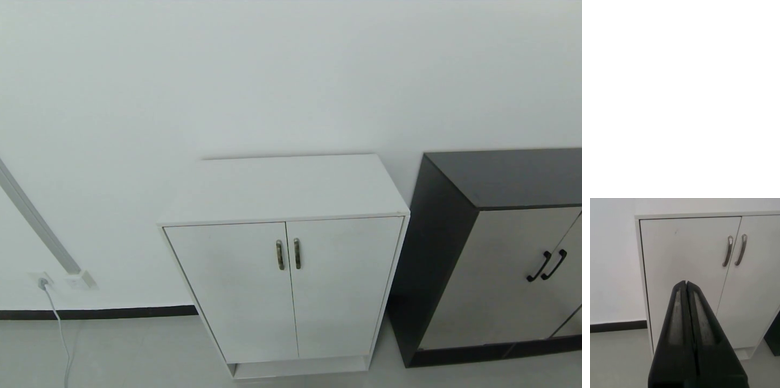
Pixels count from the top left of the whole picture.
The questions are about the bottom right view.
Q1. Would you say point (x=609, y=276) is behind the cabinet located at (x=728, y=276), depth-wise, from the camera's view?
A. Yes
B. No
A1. A.

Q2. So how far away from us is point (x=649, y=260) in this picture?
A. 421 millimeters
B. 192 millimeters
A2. A.

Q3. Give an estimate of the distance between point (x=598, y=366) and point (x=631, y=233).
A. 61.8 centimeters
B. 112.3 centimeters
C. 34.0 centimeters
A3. A.

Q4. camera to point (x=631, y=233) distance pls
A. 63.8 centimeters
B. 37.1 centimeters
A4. A.

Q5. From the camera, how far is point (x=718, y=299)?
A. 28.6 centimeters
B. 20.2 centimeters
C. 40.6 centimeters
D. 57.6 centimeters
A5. D.

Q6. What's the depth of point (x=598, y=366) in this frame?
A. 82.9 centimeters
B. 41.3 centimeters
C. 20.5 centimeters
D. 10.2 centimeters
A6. A.

